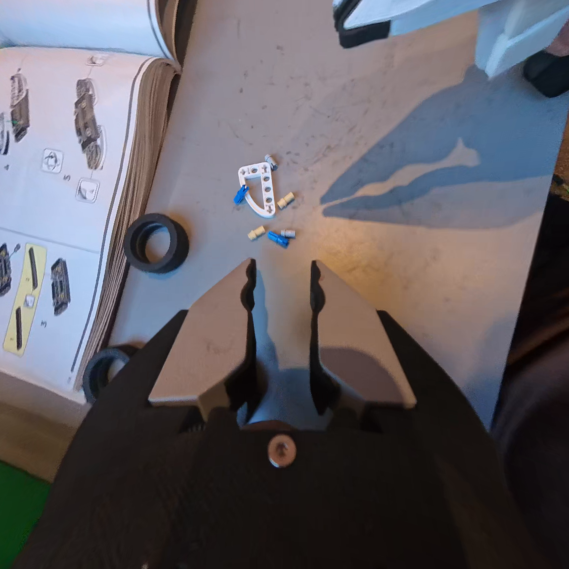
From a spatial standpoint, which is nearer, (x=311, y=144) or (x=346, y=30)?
(x=346, y=30)

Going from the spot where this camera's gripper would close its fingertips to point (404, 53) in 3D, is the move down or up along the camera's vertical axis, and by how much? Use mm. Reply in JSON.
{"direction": "up", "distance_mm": 143}

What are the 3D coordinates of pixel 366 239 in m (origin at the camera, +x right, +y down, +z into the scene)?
(0.053, -0.029, 0.156)

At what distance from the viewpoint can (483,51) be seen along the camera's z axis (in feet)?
0.300

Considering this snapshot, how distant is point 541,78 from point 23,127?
1.119 feet

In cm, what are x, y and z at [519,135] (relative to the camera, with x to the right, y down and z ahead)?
(14.4, -9.1, 14.7)

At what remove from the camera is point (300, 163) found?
16.9 cm

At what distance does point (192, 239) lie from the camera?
0.177m

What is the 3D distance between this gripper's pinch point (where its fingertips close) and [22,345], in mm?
207

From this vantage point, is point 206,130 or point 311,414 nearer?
point 311,414

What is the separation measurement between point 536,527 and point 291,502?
0.174 m

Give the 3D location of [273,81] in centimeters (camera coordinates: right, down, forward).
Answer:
(-0.9, -15.2, 17.9)

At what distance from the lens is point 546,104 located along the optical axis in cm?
14.6

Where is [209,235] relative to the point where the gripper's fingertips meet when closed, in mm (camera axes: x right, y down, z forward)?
(-55, -21, 23)

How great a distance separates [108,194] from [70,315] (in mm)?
91

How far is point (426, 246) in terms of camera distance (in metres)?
0.149

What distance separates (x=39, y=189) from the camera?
0.176 m

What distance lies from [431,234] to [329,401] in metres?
0.129

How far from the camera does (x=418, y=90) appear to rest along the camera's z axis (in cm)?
16.0

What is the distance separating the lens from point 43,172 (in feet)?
0.575

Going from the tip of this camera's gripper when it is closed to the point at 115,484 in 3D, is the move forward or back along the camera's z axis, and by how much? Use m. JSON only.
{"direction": "back", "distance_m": 0.107}

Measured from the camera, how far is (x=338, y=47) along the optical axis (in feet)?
0.565

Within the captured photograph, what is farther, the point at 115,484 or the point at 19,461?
the point at 19,461

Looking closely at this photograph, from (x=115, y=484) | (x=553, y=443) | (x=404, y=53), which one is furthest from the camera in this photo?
(x=404, y=53)

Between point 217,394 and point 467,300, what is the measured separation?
151mm

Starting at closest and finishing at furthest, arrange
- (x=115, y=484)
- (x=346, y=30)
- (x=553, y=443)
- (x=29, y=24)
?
(x=115, y=484) → (x=346, y=30) → (x=553, y=443) → (x=29, y=24)

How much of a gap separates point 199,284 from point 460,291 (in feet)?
0.557
